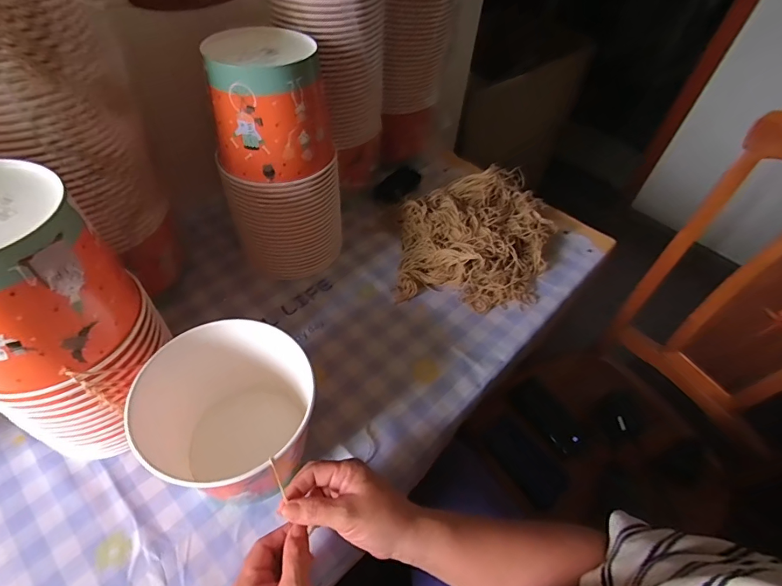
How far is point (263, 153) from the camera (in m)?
0.517
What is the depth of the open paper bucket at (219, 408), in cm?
44.4
